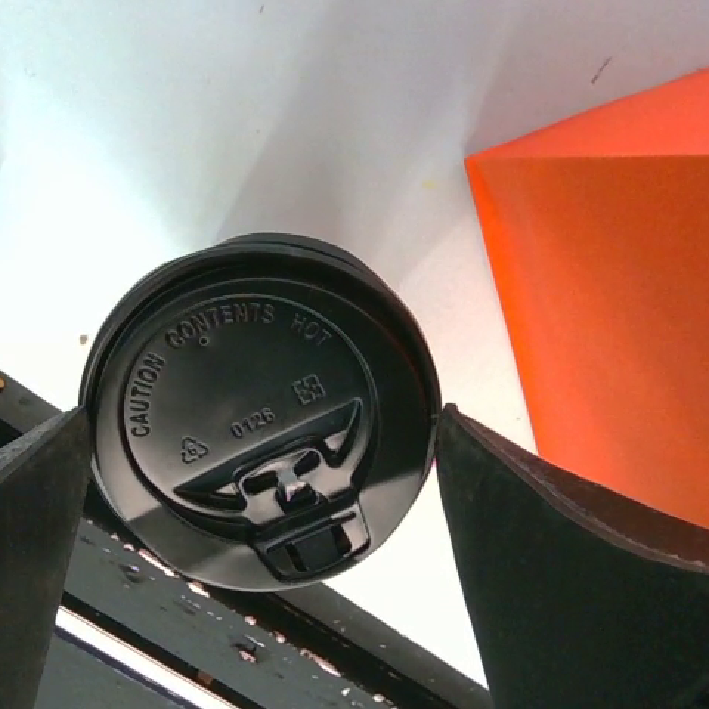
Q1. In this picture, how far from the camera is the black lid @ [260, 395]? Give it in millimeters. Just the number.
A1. 144

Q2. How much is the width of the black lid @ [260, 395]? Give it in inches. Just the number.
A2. 3

